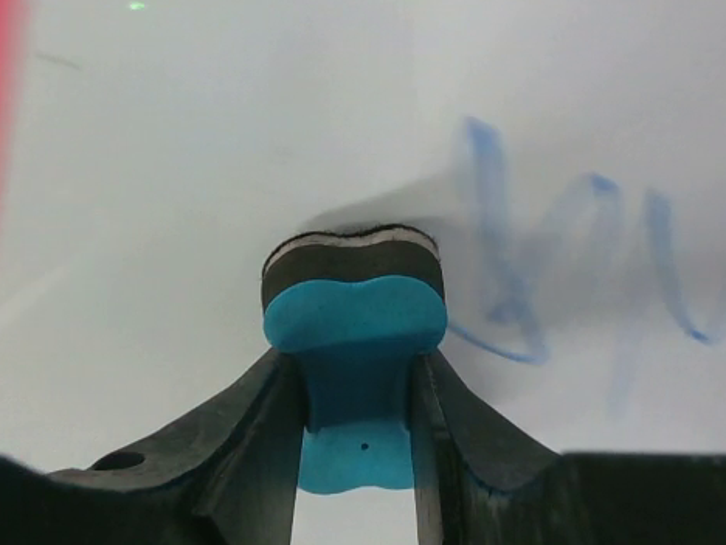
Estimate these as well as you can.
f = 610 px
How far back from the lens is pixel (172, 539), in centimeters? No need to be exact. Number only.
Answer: 6
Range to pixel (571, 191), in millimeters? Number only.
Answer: 148
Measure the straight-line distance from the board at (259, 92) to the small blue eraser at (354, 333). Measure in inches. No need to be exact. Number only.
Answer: 2
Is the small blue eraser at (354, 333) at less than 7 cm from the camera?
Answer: No
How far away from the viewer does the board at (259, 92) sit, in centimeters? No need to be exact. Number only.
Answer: 14
